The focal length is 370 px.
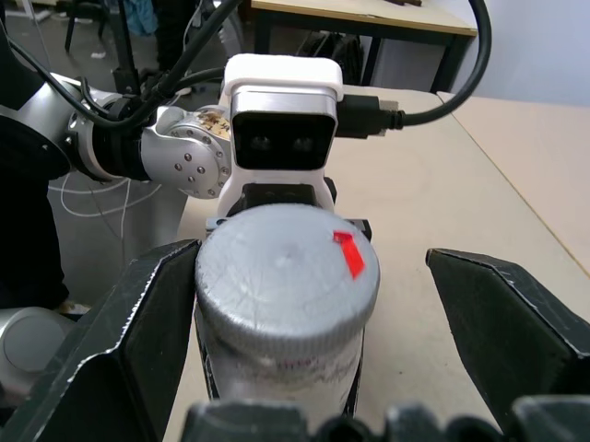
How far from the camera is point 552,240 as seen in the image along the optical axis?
0.393 metres

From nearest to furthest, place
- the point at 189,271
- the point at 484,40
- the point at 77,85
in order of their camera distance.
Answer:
the point at 189,271
the point at 484,40
the point at 77,85

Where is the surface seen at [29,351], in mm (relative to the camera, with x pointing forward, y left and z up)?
(358, 258, -133)

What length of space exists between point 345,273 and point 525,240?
0.385 meters

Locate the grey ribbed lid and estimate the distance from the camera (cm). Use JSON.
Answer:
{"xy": [286, 276], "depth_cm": 8.4}

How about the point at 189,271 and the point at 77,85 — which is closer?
the point at 189,271

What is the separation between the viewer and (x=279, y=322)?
77 millimetres

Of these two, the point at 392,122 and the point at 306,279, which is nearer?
the point at 306,279

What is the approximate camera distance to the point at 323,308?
0.080 metres

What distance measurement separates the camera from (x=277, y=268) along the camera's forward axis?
3.36 inches

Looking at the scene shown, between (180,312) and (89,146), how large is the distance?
234mm

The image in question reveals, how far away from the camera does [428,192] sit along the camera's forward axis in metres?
0.435

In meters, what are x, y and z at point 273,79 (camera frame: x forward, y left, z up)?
(0.136, 0.006, 0.052)

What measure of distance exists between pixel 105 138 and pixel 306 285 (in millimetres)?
242

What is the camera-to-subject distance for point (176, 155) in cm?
25.8

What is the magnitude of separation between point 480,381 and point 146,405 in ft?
0.226

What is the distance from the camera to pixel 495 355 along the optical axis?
7.4cm

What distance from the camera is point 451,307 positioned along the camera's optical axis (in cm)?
9.0
